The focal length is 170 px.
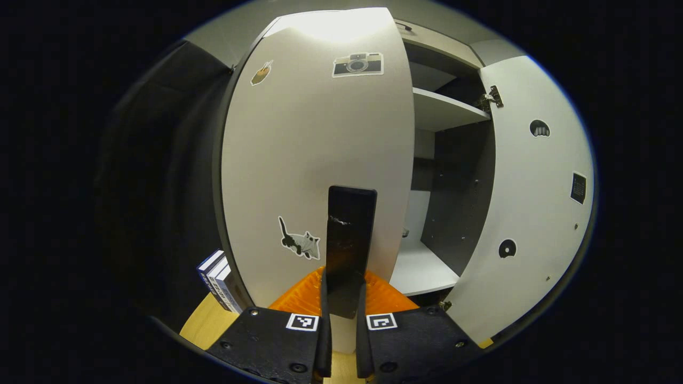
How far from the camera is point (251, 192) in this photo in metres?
0.131

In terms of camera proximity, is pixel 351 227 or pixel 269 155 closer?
pixel 351 227

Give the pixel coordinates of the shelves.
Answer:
(445, 109)

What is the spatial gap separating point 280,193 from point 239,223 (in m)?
0.055

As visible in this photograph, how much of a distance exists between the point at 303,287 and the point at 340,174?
98 mm

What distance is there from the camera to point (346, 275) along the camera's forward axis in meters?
0.107

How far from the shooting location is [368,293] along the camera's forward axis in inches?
3.73

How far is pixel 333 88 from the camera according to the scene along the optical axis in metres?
0.114

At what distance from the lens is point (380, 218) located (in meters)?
0.130

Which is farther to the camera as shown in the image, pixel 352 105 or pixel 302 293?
pixel 352 105

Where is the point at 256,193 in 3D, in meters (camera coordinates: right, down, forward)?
(-0.071, -0.002, 0.131)

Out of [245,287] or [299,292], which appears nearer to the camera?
[299,292]

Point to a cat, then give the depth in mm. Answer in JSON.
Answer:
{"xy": [300, 240], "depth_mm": 140}

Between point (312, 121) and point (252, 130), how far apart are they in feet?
0.171

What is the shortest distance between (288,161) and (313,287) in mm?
107

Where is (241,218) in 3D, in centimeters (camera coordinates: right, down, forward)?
(-9.1, 2.5, 13.6)

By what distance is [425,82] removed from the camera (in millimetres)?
189

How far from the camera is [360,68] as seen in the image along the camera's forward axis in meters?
0.109

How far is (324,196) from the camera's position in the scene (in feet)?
0.430
